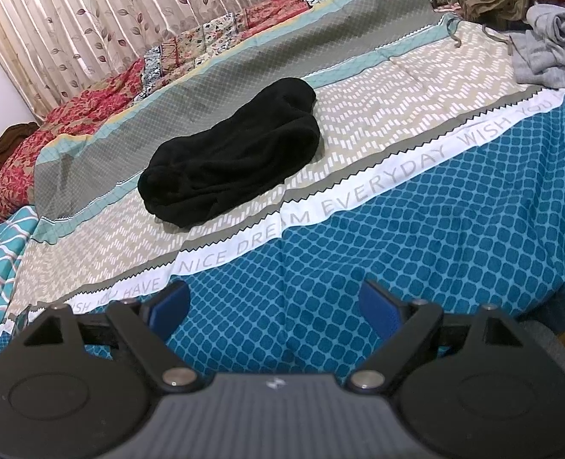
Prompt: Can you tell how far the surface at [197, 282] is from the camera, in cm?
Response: Roughly 31.4 centimeters.

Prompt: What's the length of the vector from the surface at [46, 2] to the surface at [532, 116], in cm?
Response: Close to 181.6 centimeters.

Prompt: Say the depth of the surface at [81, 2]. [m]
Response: It's roughly 0.963 meters from the lens.

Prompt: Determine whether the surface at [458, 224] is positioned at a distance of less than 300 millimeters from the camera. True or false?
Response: True.

